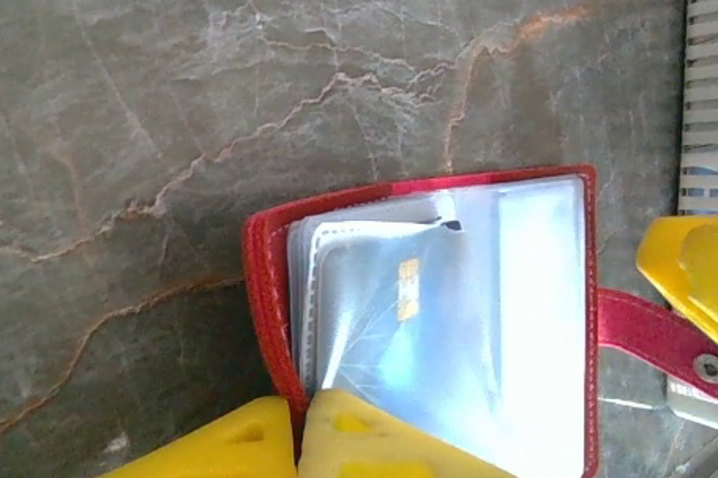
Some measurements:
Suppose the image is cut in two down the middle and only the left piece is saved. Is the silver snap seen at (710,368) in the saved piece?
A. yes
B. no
B

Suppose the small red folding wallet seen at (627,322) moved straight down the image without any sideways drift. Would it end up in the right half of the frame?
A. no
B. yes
B

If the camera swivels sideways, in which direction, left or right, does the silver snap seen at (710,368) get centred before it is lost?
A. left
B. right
B

